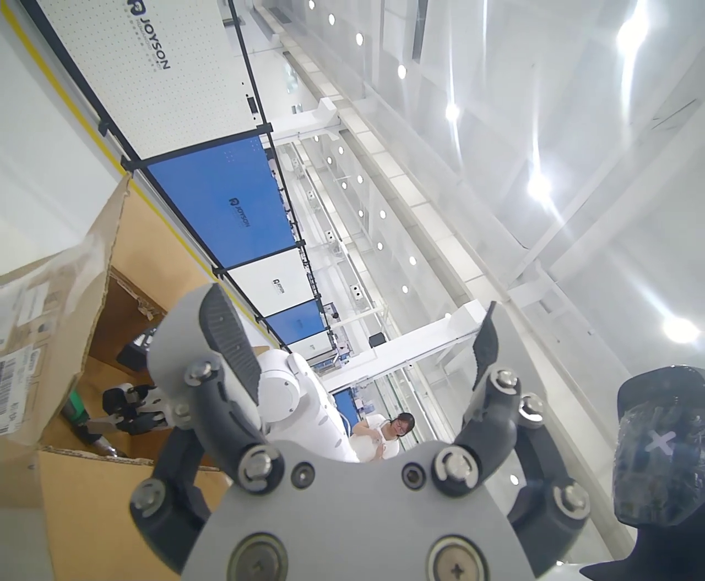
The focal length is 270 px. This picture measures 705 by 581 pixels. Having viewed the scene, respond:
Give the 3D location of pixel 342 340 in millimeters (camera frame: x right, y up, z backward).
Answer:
(-448, -1325, -6894)

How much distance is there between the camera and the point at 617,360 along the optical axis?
12.417 ft

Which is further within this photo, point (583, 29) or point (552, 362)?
point (552, 362)

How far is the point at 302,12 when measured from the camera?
8128mm

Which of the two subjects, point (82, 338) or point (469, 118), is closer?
point (82, 338)

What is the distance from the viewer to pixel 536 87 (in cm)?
365.2

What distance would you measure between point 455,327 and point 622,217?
3434 mm

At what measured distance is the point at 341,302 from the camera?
7.41 m

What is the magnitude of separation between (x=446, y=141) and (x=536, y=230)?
108.63 inches

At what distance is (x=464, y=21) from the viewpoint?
4162 mm

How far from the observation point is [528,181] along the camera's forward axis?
4.30m

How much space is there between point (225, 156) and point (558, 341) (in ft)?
18.70

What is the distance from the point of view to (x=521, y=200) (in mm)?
4540

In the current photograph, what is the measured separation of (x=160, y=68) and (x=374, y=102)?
6746 millimetres

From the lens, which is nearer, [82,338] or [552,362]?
[82,338]

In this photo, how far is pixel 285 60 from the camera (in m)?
8.14

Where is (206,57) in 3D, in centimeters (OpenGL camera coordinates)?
(-104.1, 157.2, -165.9)

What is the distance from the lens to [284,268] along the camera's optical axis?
3.67 meters

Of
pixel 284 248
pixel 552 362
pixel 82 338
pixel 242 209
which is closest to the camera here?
pixel 82 338

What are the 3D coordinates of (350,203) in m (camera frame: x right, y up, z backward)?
(-0.334, 2.864, -8.676)

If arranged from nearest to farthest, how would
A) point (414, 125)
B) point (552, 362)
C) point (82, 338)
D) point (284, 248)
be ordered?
1. point (82, 338)
2. point (284, 248)
3. point (552, 362)
4. point (414, 125)

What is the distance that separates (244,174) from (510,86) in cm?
439.2

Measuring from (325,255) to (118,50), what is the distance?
252.33 inches
